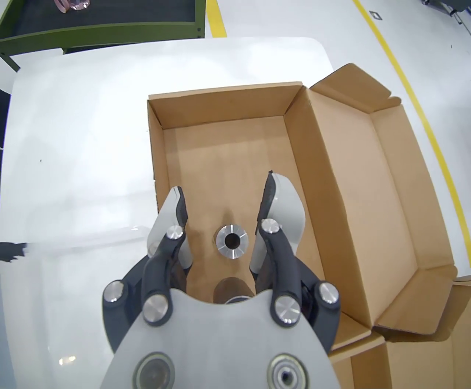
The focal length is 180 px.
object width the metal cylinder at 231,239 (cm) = 4.2
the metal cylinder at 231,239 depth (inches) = 9.1
